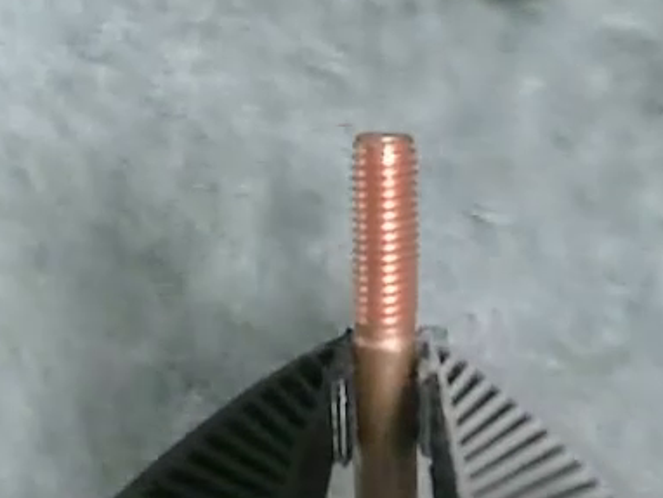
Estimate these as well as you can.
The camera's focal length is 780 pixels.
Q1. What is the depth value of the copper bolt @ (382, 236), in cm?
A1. 11.3 cm from the camera.

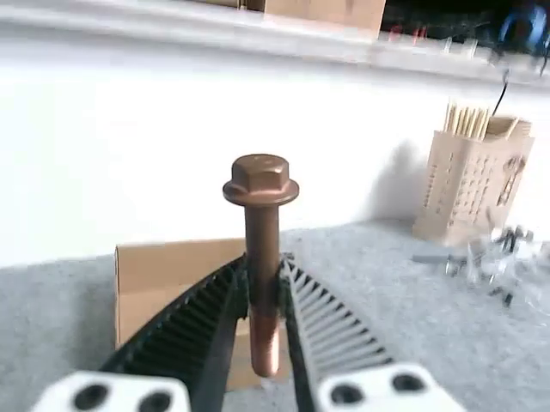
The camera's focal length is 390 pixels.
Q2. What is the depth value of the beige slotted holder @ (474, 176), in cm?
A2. 54.2 cm from the camera.

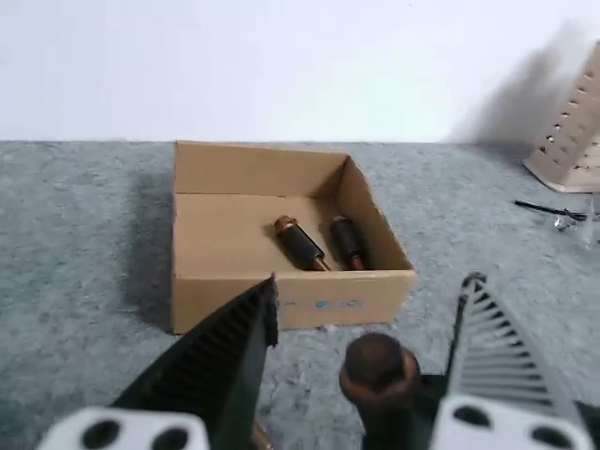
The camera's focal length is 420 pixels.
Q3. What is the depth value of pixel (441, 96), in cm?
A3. 50.6 cm from the camera.

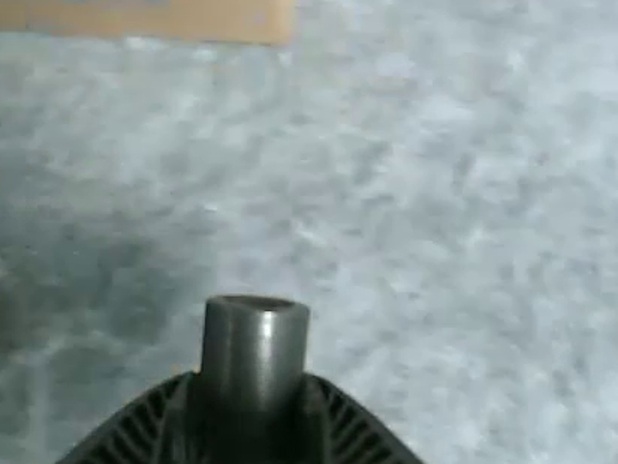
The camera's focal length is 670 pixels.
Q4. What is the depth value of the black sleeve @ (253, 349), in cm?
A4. 12.0 cm from the camera.

